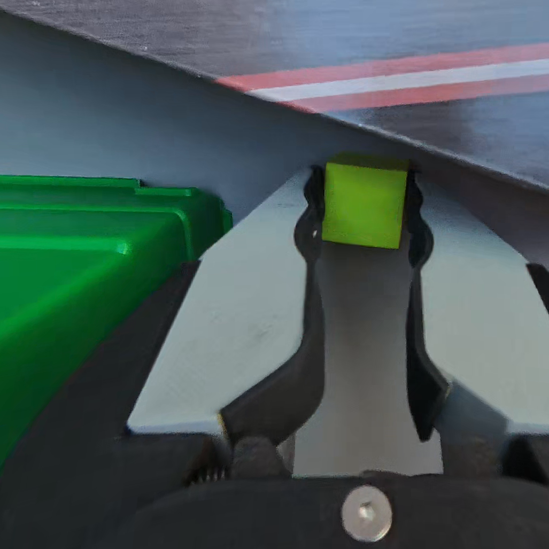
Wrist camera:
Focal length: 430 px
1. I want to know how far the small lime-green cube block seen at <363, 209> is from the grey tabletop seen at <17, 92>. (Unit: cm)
14.2 cm.
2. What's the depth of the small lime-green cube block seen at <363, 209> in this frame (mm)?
131 mm.
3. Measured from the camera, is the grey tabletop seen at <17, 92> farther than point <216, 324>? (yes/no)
Yes.
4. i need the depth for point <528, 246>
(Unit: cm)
14.3 cm.
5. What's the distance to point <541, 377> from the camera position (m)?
0.065 m.
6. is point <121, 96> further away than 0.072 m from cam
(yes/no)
Yes.
